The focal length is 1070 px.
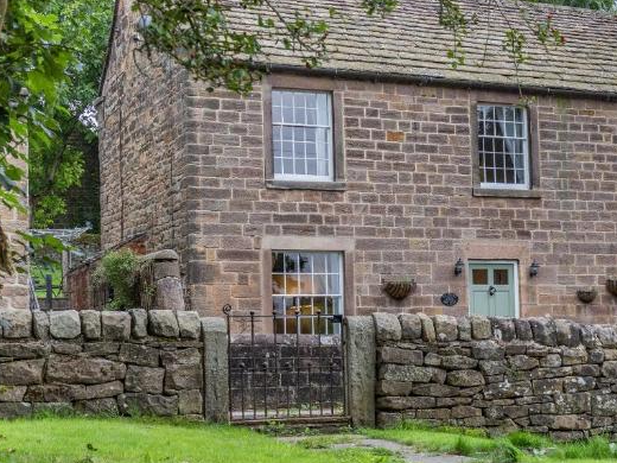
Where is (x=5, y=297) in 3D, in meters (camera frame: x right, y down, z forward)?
(-4.94, 1.08, 18.26)

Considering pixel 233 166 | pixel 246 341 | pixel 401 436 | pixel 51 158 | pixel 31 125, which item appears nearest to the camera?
pixel 31 125

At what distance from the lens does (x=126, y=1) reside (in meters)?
22.9

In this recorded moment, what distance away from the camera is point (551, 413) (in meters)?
12.5

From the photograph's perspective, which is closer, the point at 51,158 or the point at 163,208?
the point at 163,208

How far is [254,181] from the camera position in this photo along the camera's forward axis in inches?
745

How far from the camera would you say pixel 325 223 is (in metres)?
19.2

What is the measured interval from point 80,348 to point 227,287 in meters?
7.20

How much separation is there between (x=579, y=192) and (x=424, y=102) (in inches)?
145

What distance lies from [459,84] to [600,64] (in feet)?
12.5

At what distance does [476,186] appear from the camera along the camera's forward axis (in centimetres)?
2024

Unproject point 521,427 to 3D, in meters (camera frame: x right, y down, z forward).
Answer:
(2.50, 2.31, 12.46)

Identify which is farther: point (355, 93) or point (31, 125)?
point (355, 93)

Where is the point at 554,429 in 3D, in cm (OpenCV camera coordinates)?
(291, 234, 1251)

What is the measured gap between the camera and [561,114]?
20933 mm

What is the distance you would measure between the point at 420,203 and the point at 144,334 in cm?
919

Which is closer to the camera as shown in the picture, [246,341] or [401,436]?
[401,436]

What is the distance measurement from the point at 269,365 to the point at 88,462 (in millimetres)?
5208

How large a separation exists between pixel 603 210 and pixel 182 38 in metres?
15.6

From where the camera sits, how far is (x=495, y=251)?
66.3 ft

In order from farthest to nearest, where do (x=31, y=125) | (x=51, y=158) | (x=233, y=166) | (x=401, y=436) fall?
(x=51, y=158) → (x=233, y=166) → (x=401, y=436) → (x=31, y=125)

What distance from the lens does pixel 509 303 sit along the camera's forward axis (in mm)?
20269

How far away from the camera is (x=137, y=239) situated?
21.7 metres
